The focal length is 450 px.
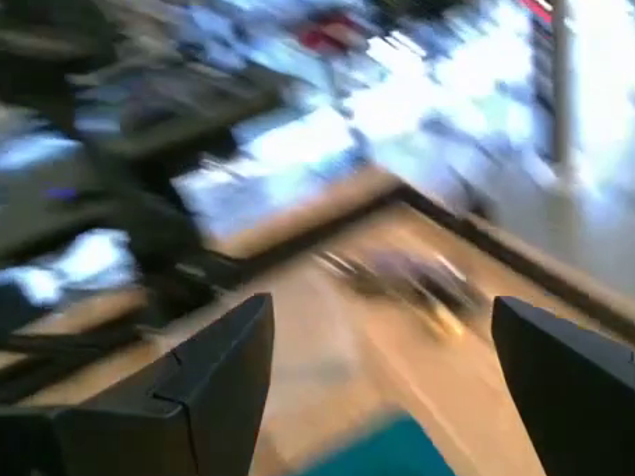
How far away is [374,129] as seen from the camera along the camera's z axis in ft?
11.058

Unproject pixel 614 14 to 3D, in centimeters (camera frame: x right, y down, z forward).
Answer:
(157.7, -118.8, 226.0)

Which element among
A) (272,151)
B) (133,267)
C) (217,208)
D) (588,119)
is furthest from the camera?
(272,151)

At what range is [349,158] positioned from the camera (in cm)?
285.1

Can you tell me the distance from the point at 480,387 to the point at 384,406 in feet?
0.300

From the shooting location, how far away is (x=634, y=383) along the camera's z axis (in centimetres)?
6.2

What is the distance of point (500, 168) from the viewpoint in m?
2.383

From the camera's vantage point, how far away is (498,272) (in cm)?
52.1

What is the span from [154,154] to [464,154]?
2.101 m

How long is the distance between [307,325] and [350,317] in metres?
0.054

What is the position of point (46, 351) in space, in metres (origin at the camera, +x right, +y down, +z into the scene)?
(-0.342, 0.143, 0.598)

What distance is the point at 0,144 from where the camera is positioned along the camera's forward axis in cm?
266.6

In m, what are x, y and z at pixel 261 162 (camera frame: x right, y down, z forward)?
(-0.394, -0.544, 3.294)

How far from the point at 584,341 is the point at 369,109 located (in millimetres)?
3527

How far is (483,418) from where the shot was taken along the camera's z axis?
1.262 ft

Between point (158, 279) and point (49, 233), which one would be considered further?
point (49, 233)

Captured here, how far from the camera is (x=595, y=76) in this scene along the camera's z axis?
2433 mm

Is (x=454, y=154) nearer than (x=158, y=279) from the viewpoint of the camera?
No

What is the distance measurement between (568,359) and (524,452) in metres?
0.339

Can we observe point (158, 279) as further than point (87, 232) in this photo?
No

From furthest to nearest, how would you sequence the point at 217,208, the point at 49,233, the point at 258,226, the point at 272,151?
the point at 272,151 > the point at 217,208 > the point at 49,233 > the point at 258,226

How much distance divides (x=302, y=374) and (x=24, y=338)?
36.2cm

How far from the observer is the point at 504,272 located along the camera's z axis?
20.43 inches
